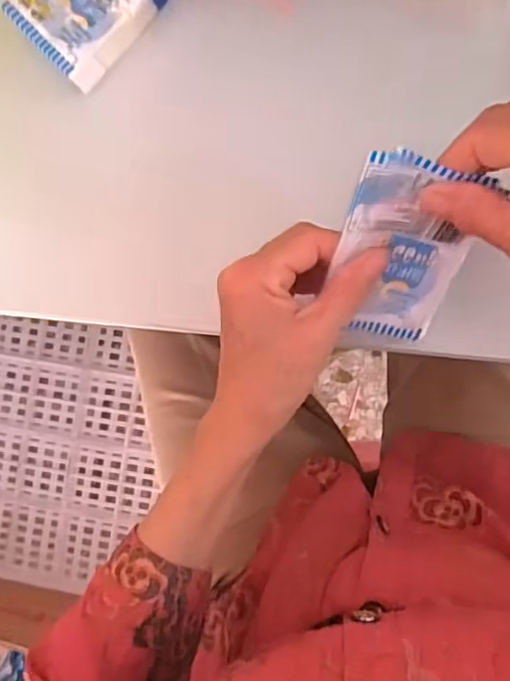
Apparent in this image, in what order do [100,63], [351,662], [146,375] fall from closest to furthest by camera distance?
1. [351,662]
2. [100,63]
3. [146,375]

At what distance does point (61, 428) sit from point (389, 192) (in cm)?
61.6

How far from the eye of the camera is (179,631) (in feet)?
1.072

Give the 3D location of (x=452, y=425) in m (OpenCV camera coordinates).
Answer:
(0.173, 0.076, 0.505)

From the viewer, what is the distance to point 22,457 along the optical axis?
78.0 centimetres

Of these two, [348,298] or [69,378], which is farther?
[69,378]

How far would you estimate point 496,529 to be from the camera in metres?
0.384

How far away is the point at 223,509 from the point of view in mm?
321

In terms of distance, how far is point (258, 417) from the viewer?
30.3 cm

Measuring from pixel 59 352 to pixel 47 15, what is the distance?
0.459 meters

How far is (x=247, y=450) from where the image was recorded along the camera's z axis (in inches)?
11.98

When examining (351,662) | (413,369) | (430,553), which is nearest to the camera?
(351,662)

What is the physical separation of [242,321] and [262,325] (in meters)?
0.011

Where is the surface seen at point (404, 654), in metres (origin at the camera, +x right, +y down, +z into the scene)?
(0.068, 0.143, 0.252)

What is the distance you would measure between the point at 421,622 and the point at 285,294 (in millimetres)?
179

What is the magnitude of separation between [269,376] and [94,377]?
1.729ft

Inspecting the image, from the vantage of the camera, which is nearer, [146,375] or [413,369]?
[413,369]

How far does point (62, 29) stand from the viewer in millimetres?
406

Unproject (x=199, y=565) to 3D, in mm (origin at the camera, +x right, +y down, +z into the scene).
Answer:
(-32, 130, 326)

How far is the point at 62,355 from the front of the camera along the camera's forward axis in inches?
30.97

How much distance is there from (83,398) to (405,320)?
21.39 inches

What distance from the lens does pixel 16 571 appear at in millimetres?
772
